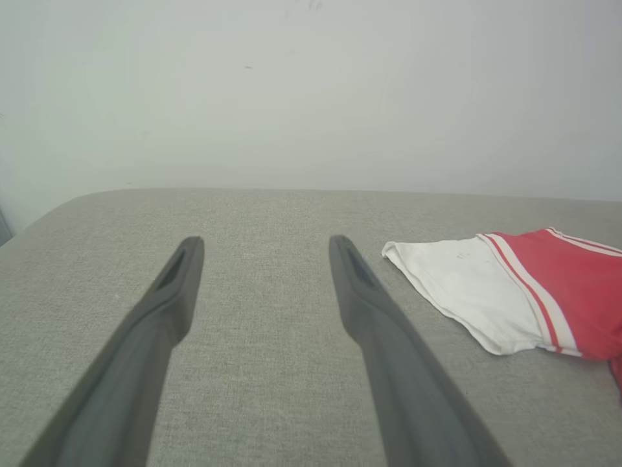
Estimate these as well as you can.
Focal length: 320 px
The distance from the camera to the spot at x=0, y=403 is 18.2 centimetres.
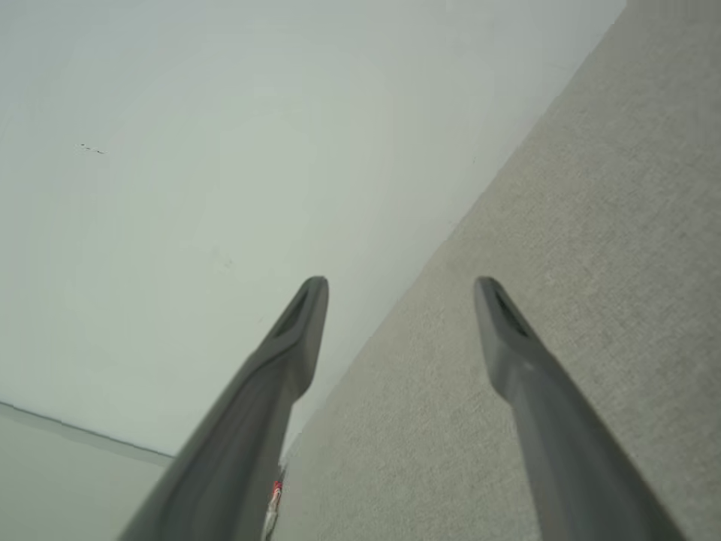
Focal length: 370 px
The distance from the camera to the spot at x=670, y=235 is 16.1 centimetres.
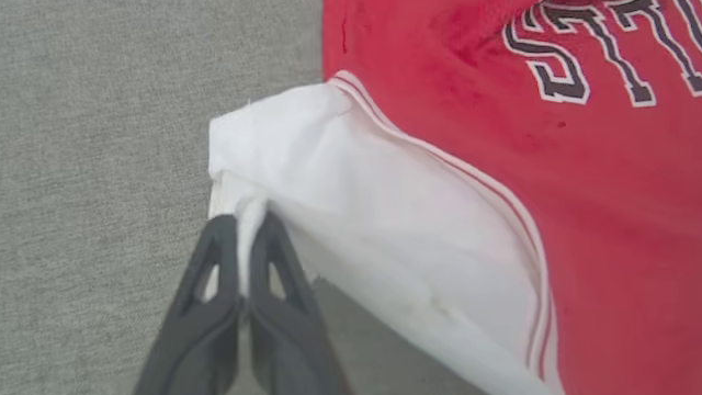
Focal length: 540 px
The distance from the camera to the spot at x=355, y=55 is 23.6 centimetres.
